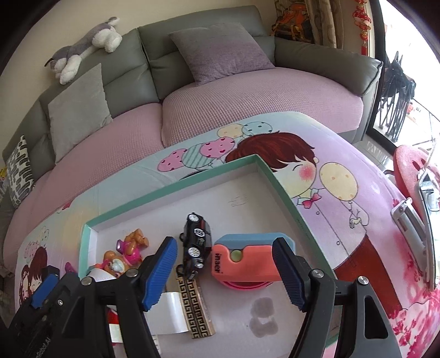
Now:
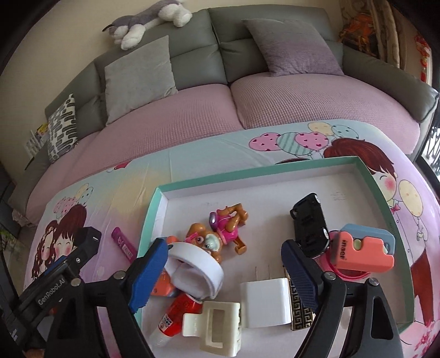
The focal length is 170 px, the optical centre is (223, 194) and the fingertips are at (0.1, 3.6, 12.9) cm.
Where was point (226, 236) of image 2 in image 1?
[128, 259]
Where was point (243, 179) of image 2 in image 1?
[147, 204]
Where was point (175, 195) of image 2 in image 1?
[101, 227]
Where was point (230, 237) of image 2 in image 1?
[132, 259]
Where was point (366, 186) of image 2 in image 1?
[270, 183]
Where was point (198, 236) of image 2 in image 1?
[108, 262]
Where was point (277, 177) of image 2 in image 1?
[176, 196]
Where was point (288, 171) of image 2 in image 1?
[184, 187]
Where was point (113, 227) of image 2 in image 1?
[65, 263]
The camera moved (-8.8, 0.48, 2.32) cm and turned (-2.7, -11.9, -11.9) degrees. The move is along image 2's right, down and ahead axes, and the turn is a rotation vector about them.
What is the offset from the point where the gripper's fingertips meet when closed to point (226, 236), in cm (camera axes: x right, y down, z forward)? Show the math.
Same point in image 1: (128, 259)
Lens distortion: too large to triangulate
Depth by eye ≈ 16.3 cm
Right of the camera = (x − centre x) × depth ÷ focal length = (226 − 223) × 16.3 ÷ 170 = 0.3 cm
Down from the camera = (y − centre y) × depth ÷ focal length = (236 − 194) × 16.3 ÷ 170 = 4.0 cm
Offset = (right, down, depth) − fingertips = (0.3, 4.0, 16.3) − (0.1, 3.6, 12.9) = (0.2, 0.4, 3.4) cm
If I closed now, would that point be between the fingertips? no
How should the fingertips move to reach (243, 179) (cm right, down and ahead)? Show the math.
Same point in image 1: (147, 204)
Lens distortion: too large to triangulate
Depth by eye ≈ 21.4 cm
Right of the camera = (x − centre x) × depth ÷ focal length = (243 − 223) × 21.4 ÷ 170 = 2.5 cm
Down from the camera = (y − centre y) × depth ÷ focal length = (179 − 194) × 21.4 ÷ 170 = -1.9 cm
Offset = (right, down, depth) − fingertips = (2.5, -1.9, 21.4) − (0.1, 3.6, 12.9) = (2.4, -5.5, 8.5) cm
If I closed now, would that point be between the fingertips? no
